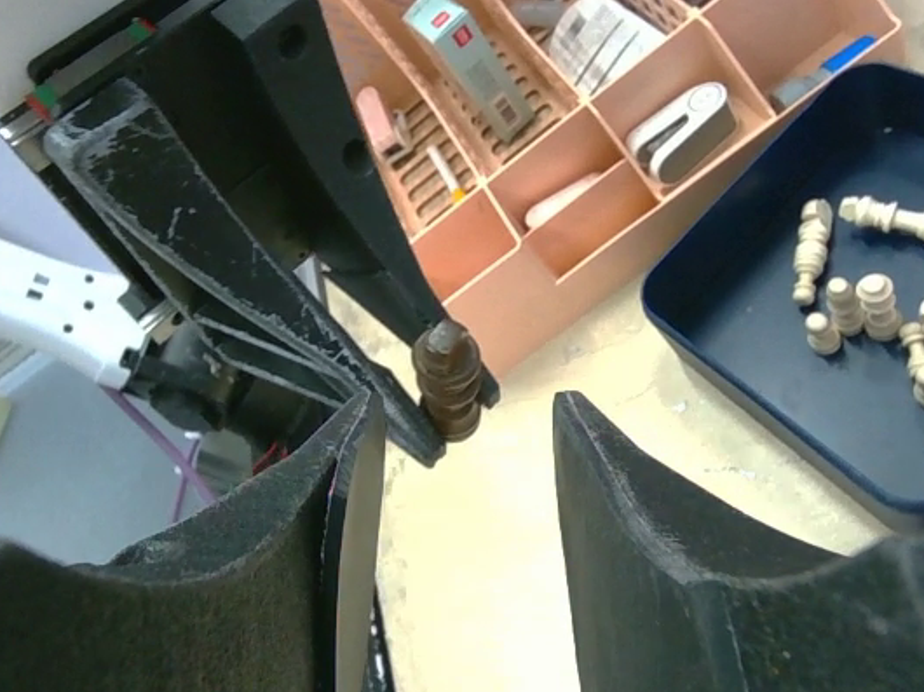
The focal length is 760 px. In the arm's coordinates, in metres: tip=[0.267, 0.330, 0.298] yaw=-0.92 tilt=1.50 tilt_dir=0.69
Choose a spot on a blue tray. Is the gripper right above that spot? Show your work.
Blue tray: at (900, 138)
Going straight down, the gripper lands at: (795, 646)
Error right in the image: about 0.121 m
Error up in the image: about 0.258 m
Image right, in the arm's axes = (cos(yaw), sin(yaw)) = (cos(-0.92), sin(-0.92)) = (0.606, -0.796)
Image up, in the arm's axes = (-sin(yaw), cos(yaw)) = (0.796, 0.606)
Move = error right * image right + error up * image up = 0.121 * (0.606, -0.796) + 0.258 * (0.796, 0.606) = (0.279, 0.060) m
Goal = tip + move = (0.267, 0.330) + (0.279, 0.060) = (0.546, 0.390) m
Length of the move = sqrt(0.279^2 + 0.060^2) = 0.285 m
Lined up (within 0.02 m)? 0.285 >= 0.02, so no
